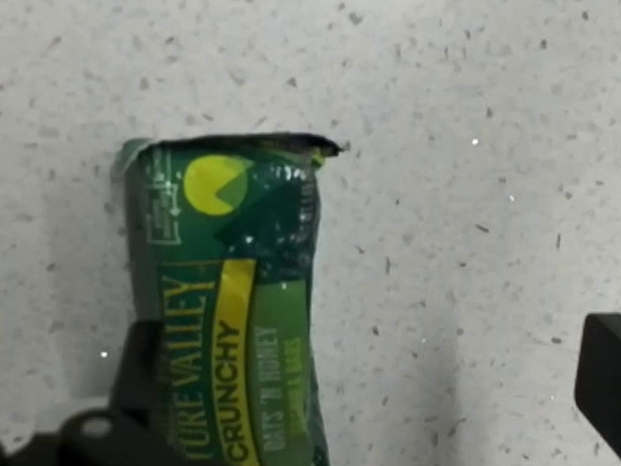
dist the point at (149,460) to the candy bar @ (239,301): 3.0in
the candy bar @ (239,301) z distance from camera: 6.9in
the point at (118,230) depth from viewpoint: 7.5in
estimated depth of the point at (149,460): 4.0in
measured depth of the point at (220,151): 6.7in
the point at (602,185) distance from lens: 8.4in
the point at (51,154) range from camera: 7.2in
